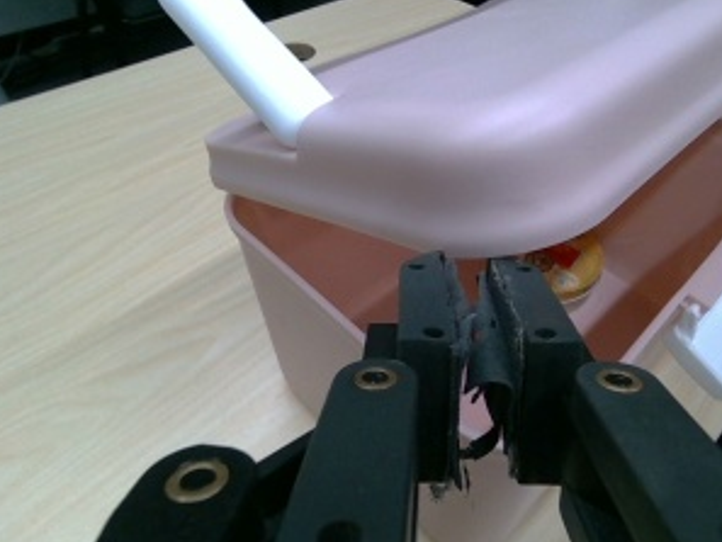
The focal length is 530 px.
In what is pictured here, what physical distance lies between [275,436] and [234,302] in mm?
97

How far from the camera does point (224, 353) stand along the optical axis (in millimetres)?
314

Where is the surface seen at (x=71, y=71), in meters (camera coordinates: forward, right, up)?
(1.754, -0.903, 0.629)

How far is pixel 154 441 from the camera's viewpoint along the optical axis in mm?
280

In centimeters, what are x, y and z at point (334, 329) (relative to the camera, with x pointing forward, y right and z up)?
(17.4, -0.8, -1.9)

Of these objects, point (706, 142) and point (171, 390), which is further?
point (171, 390)

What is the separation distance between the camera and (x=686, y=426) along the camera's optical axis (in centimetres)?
5.8

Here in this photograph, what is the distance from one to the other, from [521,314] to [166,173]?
1.326 ft

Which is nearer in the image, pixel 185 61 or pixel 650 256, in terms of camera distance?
pixel 650 256

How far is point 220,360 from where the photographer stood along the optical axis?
1.020 feet

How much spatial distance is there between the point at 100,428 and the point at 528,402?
271 mm

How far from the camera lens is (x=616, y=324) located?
0.309m

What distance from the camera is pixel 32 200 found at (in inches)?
16.45

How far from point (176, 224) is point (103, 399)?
0.138 m

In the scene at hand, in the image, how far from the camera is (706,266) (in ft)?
0.573

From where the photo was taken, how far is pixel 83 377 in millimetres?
308

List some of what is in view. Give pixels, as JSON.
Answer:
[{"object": "lid", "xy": [538, 115]}]

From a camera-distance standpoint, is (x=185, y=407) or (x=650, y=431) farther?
(x=185, y=407)
